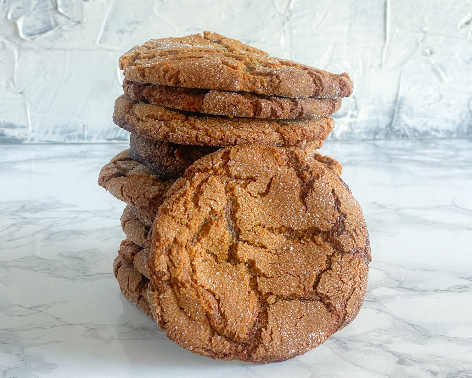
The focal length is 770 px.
### Can you estimate how long the round cookie seen at column 227, row 67 is?
about 0.090 m

### please estimate depth for the round cookie seen at column 227, row 67
about 0.287 m

